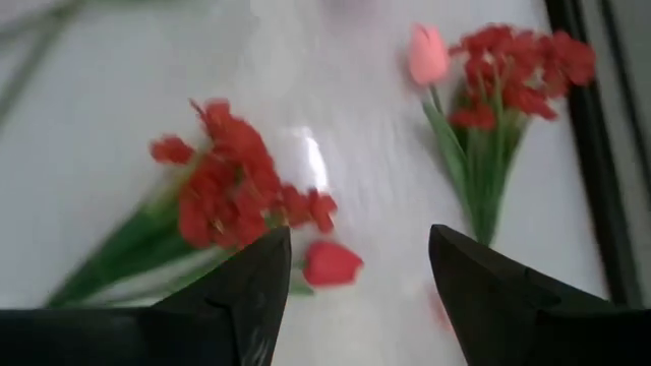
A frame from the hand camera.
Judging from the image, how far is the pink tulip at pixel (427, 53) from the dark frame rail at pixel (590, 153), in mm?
204mm
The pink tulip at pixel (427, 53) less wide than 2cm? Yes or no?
no
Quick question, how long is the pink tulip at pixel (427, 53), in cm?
4.8cm
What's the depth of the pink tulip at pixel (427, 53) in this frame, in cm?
26.8cm
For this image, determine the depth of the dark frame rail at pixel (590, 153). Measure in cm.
32.5cm
